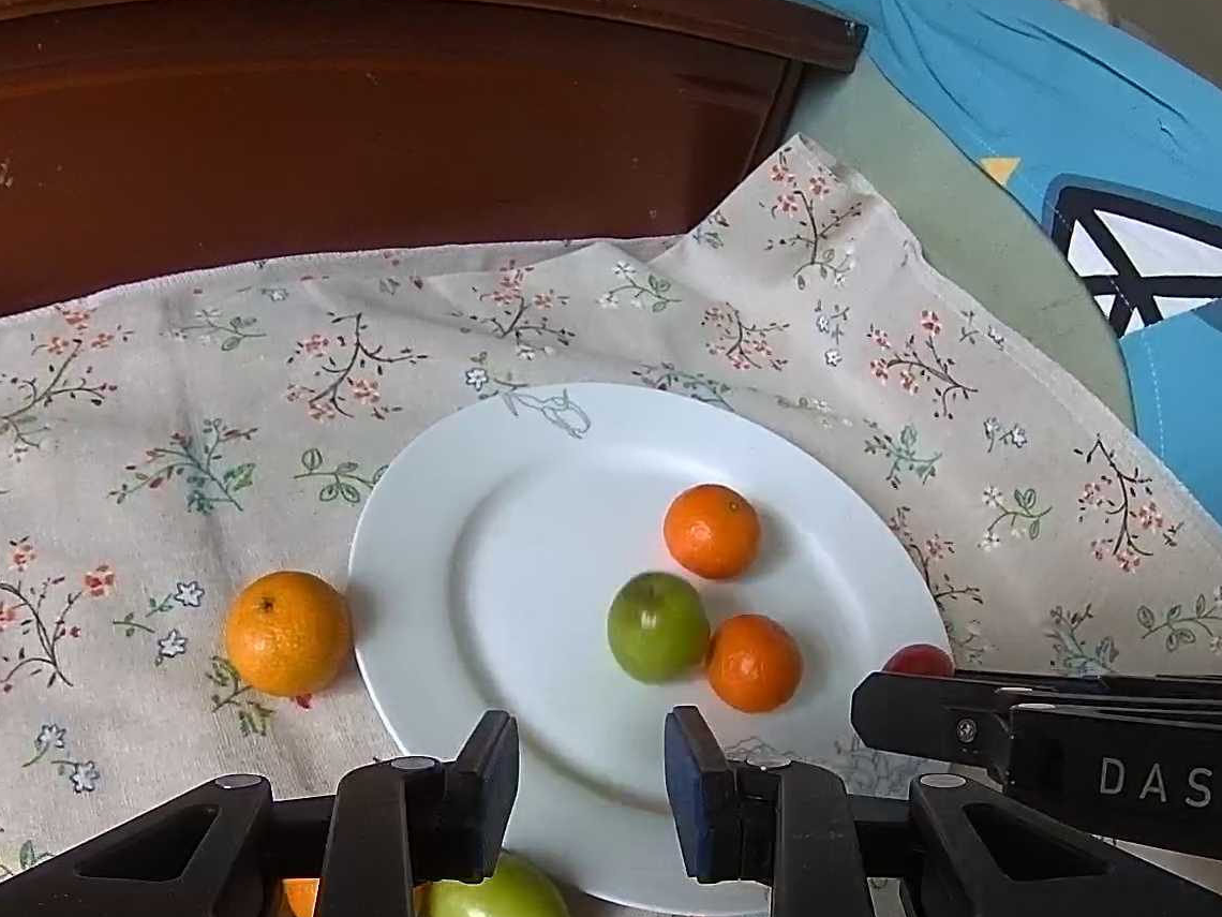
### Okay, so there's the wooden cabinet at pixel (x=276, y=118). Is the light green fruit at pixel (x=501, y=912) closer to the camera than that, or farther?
closer

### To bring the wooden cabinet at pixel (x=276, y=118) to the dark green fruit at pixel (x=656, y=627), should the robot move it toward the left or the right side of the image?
right

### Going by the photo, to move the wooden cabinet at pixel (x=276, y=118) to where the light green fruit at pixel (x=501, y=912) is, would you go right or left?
right

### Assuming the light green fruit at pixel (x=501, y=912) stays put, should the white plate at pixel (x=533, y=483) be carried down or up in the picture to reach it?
down

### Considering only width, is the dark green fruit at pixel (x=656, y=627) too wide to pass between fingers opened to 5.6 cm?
no

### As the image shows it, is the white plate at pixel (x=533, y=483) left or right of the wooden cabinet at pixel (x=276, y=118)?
right

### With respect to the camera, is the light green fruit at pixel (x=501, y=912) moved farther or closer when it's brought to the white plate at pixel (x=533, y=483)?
farther

